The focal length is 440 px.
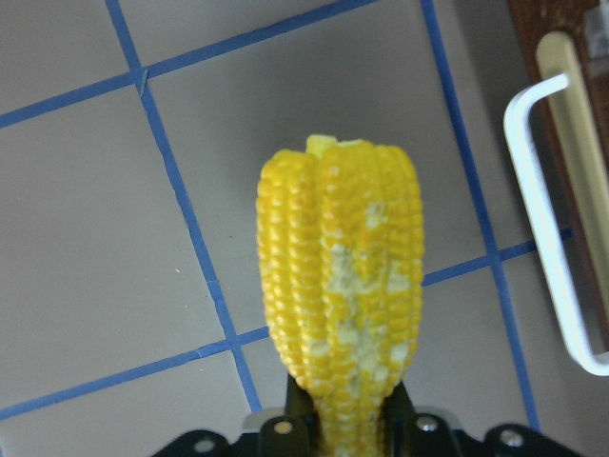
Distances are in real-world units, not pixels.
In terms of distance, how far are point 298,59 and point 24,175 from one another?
24.8 centimetres

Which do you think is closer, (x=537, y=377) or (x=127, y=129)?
(x=127, y=129)

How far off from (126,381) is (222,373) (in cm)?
8.6

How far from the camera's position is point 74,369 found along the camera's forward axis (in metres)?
0.39

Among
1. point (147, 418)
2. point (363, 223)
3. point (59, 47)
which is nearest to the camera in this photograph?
point (363, 223)

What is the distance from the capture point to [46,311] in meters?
0.38

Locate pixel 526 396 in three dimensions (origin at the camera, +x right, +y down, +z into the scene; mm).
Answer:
(204, 155, 410)

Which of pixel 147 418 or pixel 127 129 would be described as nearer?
pixel 127 129

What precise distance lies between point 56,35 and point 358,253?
1.178ft

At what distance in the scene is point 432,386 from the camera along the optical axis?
0.41 metres

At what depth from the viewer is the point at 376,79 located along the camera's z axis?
1.204 feet

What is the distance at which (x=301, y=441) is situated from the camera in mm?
109

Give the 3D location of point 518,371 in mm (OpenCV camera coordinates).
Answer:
(194, 130, 406)

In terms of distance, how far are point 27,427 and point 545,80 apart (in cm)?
49.2

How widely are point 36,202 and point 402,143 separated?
312 mm

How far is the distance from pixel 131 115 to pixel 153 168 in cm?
4.6

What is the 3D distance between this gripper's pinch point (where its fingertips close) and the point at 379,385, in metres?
0.04

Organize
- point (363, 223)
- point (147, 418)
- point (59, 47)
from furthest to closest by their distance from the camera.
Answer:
point (147, 418) > point (59, 47) > point (363, 223)

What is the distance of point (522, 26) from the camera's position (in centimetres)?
29.2

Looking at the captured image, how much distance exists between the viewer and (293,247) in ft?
0.39

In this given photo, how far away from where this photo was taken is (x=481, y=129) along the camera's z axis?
375 millimetres

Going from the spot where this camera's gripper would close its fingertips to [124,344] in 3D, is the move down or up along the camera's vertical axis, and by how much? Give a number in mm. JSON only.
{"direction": "down", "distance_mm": 43}

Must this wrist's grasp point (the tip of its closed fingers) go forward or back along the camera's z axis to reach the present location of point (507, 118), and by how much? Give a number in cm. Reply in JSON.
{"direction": "forward", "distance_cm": 7.3}

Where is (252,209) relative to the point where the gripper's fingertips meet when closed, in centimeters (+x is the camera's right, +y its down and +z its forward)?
(-5.9, -7.5, 21.8)

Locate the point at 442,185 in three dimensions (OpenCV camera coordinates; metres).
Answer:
(0.116, -0.039, 0.380)

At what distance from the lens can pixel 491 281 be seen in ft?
1.29
